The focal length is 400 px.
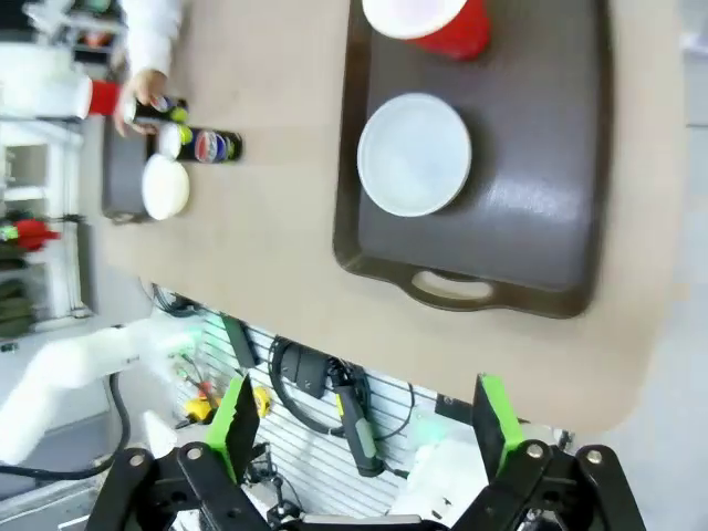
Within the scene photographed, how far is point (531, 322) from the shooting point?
368 mm

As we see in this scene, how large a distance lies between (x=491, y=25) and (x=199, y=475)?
1.402 feet

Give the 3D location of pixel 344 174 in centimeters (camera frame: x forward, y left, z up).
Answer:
(44.1, 1.2, 11.2)

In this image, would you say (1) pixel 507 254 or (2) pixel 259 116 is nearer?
(1) pixel 507 254

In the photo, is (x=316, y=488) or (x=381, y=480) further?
(x=316, y=488)

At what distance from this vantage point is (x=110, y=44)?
2548mm

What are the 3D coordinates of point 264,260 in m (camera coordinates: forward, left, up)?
(0.571, 0.131, 0.019)

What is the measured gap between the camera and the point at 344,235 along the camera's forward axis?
460mm

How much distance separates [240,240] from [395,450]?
451 mm

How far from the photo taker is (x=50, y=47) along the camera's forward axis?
269.0 centimetres

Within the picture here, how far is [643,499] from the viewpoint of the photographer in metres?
0.969

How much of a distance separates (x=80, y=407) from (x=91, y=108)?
457.6 cm

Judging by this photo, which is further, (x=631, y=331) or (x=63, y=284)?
(x=63, y=284)

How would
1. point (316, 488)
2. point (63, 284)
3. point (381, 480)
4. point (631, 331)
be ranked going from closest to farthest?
point (631, 331) < point (381, 480) < point (316, 488) < point (63, 284)

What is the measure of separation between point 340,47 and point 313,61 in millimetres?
44

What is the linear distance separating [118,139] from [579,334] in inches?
39.41

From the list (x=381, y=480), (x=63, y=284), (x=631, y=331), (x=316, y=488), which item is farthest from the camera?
(x=63, y=284)

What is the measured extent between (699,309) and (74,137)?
485.0cm

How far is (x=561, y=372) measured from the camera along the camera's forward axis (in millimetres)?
355

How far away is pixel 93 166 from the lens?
3163mm

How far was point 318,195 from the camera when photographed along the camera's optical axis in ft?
1.629

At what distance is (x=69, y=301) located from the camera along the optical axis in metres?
3.595

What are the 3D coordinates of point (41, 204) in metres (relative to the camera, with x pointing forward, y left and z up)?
(3.160, 3.209, 0.711)
